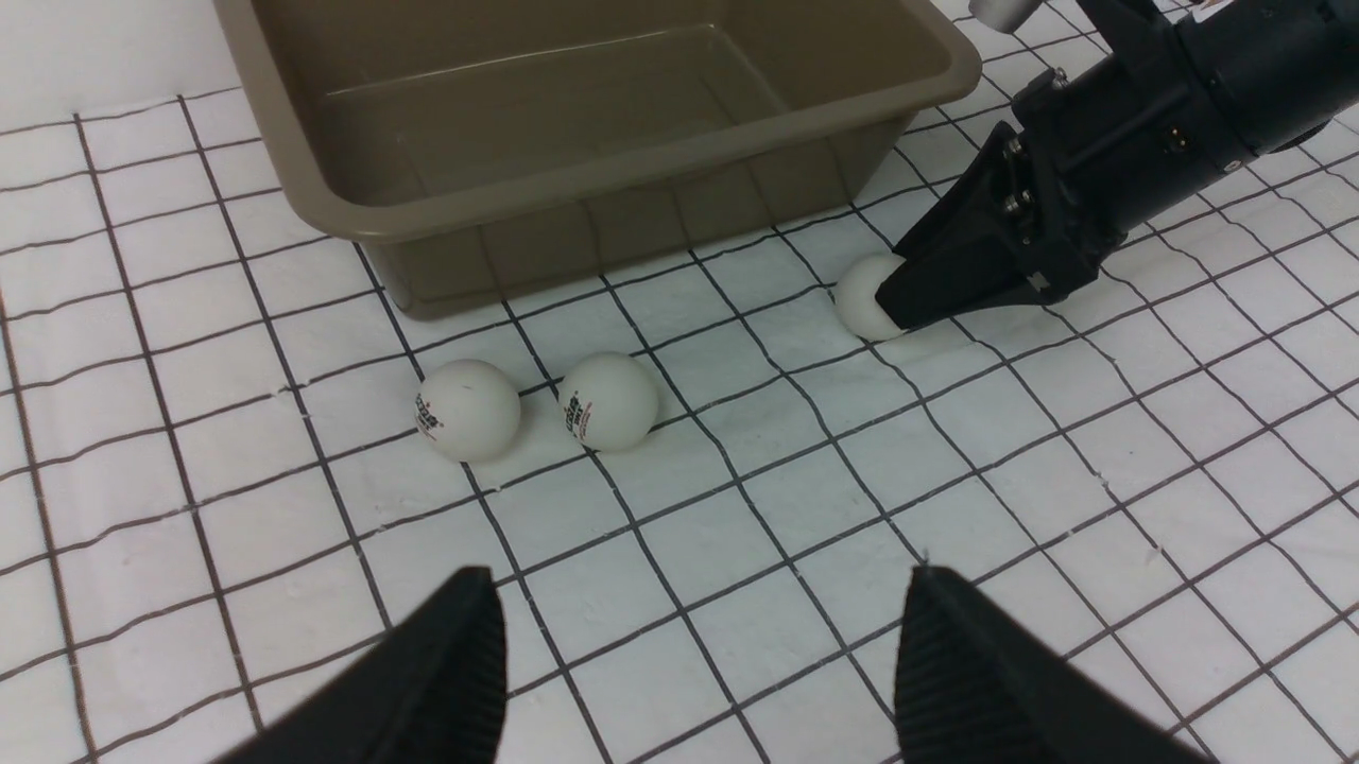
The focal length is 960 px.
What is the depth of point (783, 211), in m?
0.47
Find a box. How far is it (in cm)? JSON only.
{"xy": [531, 141], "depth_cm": 50.9}
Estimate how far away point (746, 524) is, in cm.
38.5
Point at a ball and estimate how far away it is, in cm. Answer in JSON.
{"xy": [469, 412], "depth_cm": 36.0}
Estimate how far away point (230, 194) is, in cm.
46.2
